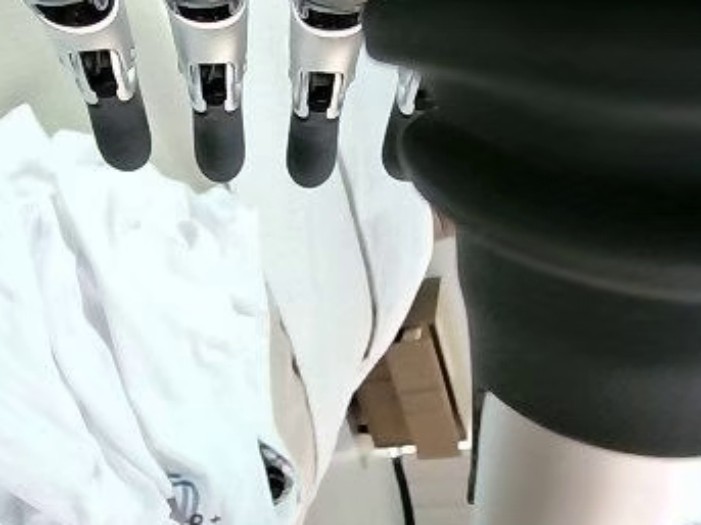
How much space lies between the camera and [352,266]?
0.877 meters

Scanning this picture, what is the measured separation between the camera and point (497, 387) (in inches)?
2.74

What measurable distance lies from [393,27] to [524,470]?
0.047 metres

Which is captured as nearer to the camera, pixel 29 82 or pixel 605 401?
pixel 605 401

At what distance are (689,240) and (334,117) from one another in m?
0.119

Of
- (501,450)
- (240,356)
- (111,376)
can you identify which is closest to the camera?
(501,450)

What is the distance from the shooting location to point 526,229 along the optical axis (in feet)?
0.191

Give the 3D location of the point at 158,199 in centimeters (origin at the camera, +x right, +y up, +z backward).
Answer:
(-11.3, 3.8, -37.4)

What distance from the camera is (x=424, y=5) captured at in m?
0.060

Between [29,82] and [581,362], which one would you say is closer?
[581,362]

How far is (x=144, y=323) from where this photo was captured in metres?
0.330

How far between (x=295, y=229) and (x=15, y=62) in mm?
375

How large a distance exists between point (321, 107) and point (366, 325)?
0.803 meters

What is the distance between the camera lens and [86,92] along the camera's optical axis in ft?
0.491

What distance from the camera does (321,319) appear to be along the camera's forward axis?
0.701 meters

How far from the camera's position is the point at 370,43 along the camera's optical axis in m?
0.069

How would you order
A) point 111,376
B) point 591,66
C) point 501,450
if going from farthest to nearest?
point 111,376
point 501,450
point 591,66

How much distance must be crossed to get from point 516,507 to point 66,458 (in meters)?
0.257

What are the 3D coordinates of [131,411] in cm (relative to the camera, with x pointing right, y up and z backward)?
(-11.1, -7.7, -31.5)

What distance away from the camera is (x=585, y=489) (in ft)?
0.222

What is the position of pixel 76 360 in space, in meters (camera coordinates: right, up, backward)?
(-0.129, -0.047, -0.290)

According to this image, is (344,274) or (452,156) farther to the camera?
(344,274)
